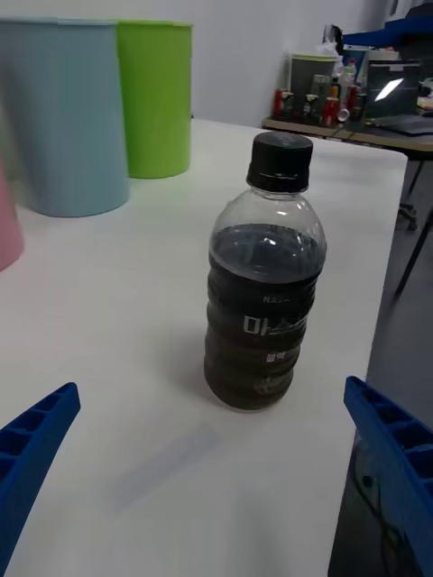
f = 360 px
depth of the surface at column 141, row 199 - 55.4cm.
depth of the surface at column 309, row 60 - 155.9cm.
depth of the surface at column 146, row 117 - 55.8cm.
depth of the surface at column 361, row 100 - 167.9cm.
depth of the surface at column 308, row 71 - 158.4cm.
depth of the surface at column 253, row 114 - 142.8cm.
